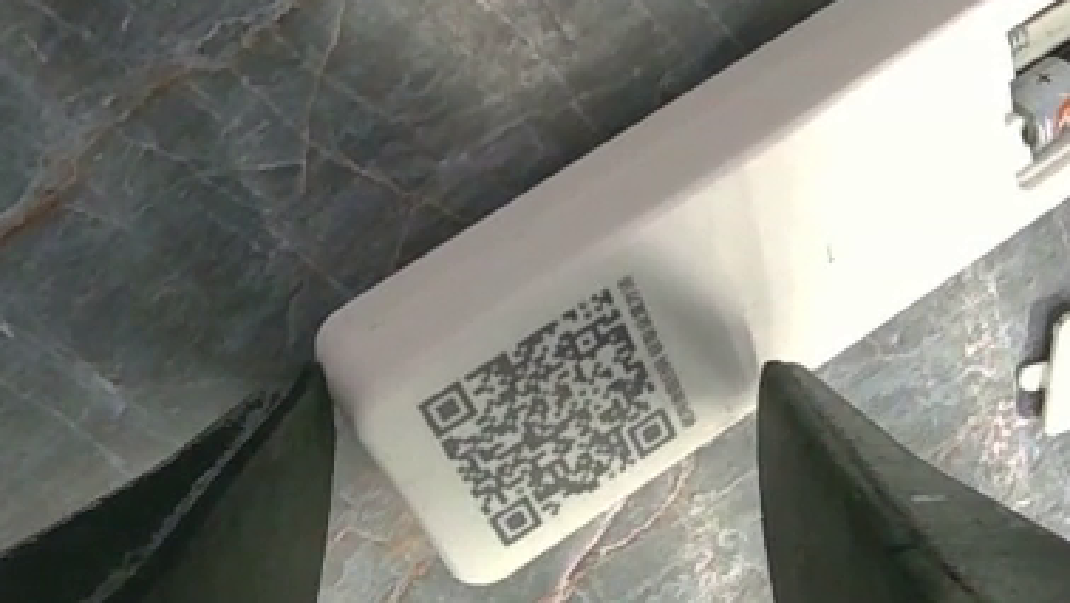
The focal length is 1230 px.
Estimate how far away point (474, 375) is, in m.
0.137
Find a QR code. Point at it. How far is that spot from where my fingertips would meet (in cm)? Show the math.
Where the fingertips would meet: pixel (541, 392), depth ≈ 14.9 cm
QR code: pixel (567, 406), depth ≈ 14.3 cm
Forward = object depth - fingertip depth = 14.3 - 14.9 = -0.6 cm
Right of the fingertips ≈ 0.3 cm
Down from the fingertips ≈ 0.1 cm
Straight-line distance = √(forward² + right² + down²) = √((-0.6)² + 0.3² + 0.1²) = 0.7 cm
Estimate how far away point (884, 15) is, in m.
0.152
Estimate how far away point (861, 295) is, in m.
0.155
